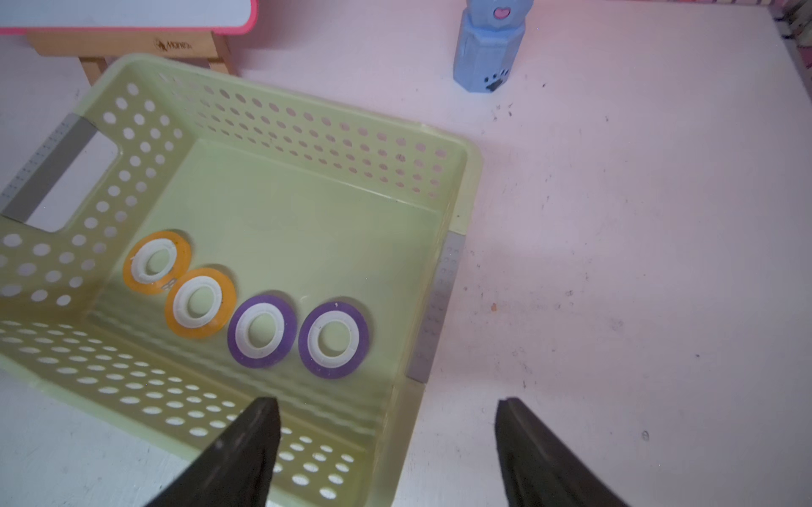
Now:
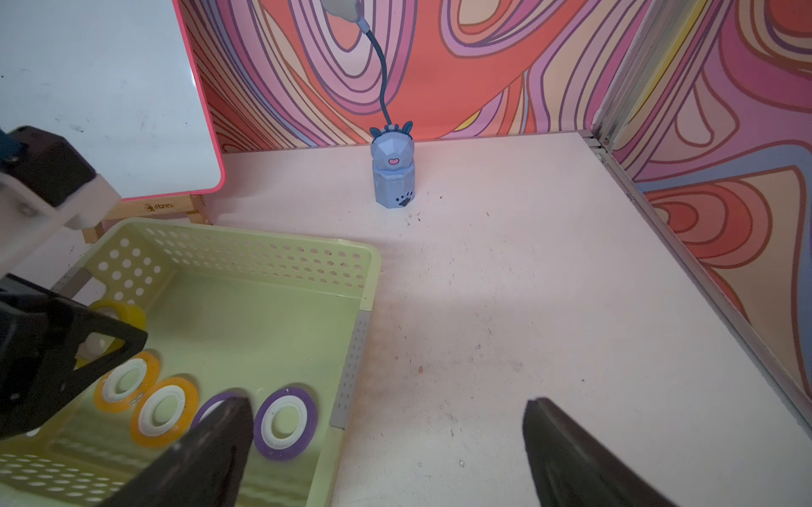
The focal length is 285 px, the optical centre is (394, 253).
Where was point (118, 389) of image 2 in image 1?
[148, 270]
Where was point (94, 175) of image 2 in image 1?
moved
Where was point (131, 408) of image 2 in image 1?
[164, 293]
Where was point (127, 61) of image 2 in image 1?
out of view
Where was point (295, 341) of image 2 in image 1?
[345, 248]
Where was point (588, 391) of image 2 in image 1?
[699, 369]
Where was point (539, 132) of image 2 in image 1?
[701, 1]
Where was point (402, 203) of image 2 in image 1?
[491, 86]
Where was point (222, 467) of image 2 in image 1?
on the gripper
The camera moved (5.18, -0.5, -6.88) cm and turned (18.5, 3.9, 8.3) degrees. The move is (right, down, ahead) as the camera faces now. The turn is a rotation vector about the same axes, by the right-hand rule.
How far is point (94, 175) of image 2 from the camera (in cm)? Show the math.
Same point in image 1: it moved, so can't triangulate
Depth ~ 18.4 cm
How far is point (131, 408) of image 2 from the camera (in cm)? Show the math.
Same point in image 1: (164, 293)
Lens distortion: small, but non-square pixels can throw off triangulation
Depth ~ 27.1 cm
